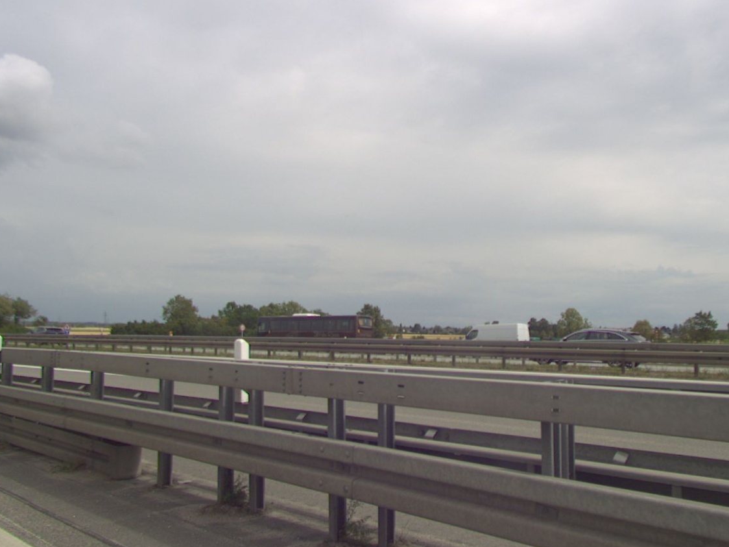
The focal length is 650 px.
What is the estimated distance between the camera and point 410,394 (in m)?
13.8

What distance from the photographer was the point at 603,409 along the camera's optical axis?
1111 cm

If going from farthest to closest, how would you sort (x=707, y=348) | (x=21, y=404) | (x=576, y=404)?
1. (x=707, y=348)
2. (x=576, y=404)
3. (x=21, y=404)

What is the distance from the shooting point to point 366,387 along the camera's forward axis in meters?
15.4

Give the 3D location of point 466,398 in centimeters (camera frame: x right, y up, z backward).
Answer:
(208, -246, -1287)

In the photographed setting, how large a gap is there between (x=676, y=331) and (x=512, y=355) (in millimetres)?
6593

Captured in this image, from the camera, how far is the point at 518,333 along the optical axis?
148 feet

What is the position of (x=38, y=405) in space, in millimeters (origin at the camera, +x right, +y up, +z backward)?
(-3372, -1347, -6856)

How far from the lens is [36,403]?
22.1 ft

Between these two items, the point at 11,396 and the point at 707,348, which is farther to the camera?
the point at 707,348

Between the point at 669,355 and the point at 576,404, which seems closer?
the point at 576,404

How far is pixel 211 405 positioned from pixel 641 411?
25.6ft

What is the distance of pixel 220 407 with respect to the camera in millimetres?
11984

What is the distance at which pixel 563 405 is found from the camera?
37.9 feet

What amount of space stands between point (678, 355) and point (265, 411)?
1186 cm

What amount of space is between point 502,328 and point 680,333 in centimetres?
2403

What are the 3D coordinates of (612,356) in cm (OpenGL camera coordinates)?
(723, -234, -1833)

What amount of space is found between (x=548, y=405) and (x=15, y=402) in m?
8.56

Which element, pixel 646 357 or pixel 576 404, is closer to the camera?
pixel 576 404

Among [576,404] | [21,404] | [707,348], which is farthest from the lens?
[707,348]

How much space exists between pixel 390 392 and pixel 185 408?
4525 mm

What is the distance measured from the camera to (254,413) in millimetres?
11038

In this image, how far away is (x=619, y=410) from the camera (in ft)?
35.5
